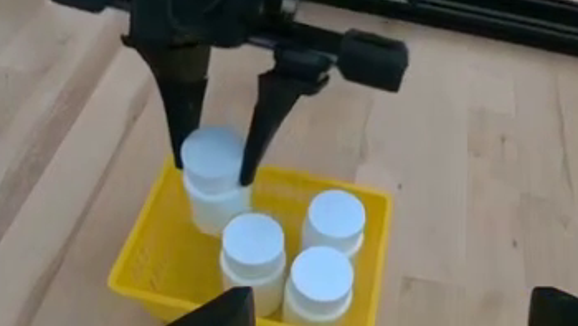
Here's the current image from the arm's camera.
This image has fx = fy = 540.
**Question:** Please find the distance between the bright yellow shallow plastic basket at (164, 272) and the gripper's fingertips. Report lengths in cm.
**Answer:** 28.2 cm

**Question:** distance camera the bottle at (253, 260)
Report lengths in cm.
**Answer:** 30.1 cm

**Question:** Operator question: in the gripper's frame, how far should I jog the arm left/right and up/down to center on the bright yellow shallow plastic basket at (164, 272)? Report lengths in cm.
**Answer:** 12.8 cm left, then 10.5 cm down

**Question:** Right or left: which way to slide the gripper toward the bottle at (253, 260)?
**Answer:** left

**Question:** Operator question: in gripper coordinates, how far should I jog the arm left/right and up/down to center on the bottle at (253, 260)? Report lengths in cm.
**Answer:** 5.8 cm left, then 7.3 cm down

